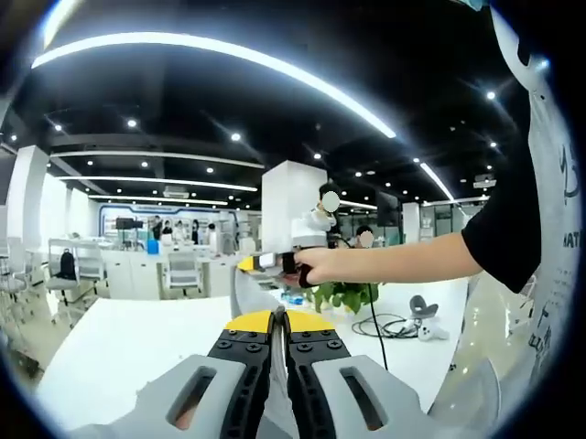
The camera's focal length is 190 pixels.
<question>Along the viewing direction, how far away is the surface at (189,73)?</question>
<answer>About 1.66 meters</answer>
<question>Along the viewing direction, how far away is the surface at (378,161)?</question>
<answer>About 3.93 meters</answer>
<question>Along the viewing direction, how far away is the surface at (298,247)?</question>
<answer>About 0.34 meters</answer>
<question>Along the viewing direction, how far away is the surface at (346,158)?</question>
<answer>About 4.01 meters</answer>
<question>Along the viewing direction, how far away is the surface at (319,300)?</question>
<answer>About 0.83 meters</answer>
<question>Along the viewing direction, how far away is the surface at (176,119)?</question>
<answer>About 2.48 meters</answer>
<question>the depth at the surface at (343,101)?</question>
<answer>About 1.83 meters</answer>
